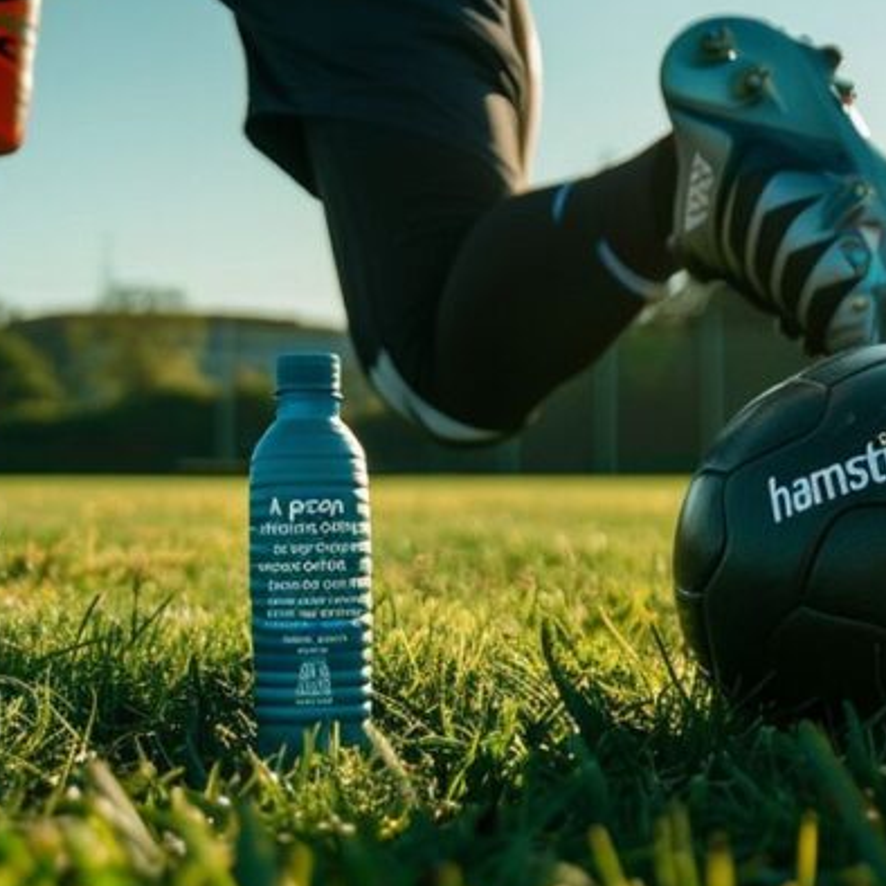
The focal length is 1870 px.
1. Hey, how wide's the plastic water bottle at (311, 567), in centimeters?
approximately 5.4cm
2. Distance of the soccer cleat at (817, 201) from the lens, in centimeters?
approximately 104.9cm
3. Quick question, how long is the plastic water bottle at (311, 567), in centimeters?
approximately 18.3cm
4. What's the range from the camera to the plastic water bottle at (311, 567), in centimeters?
approximately 87.4cm
